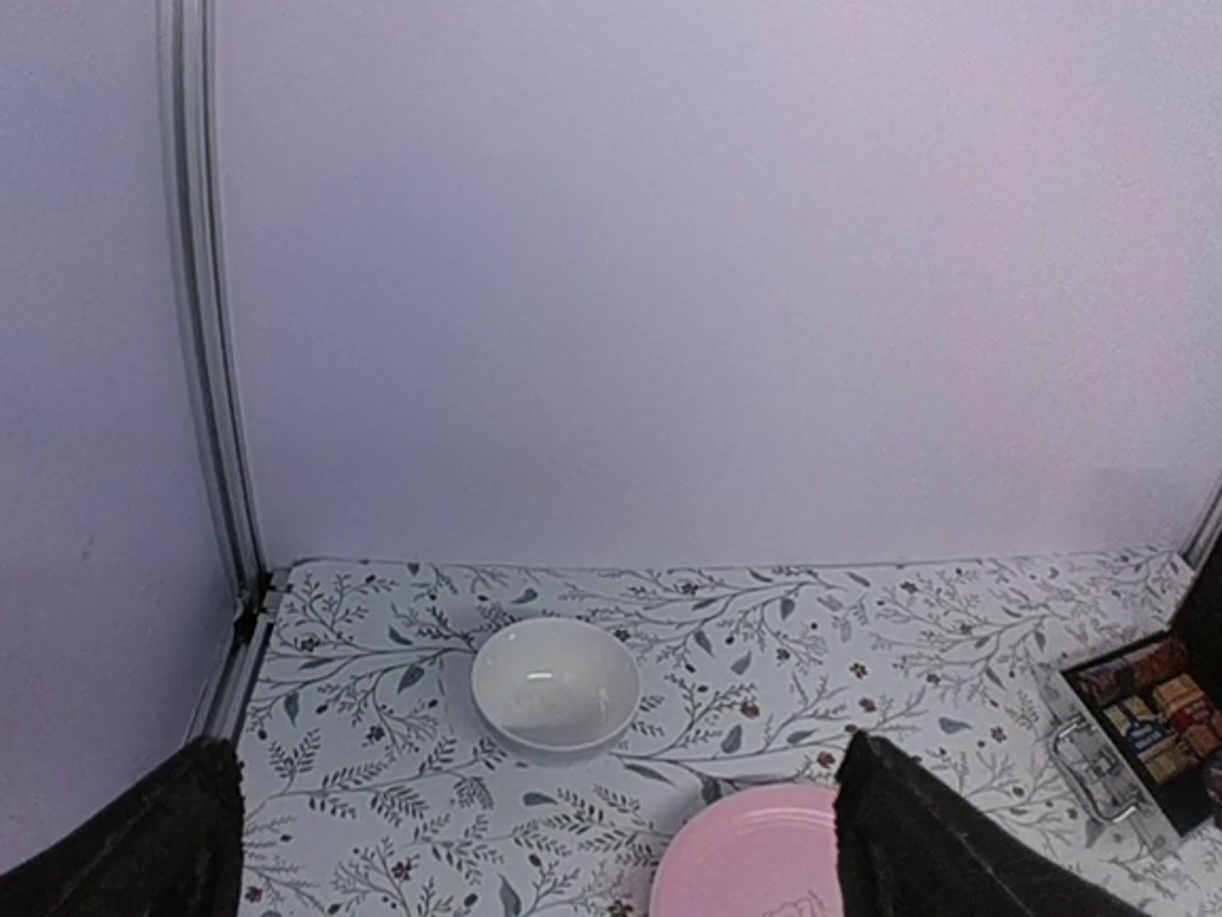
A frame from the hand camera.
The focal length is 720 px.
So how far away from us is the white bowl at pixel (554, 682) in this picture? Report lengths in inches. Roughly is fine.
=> 20 inches
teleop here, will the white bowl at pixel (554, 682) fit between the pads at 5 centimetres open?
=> no
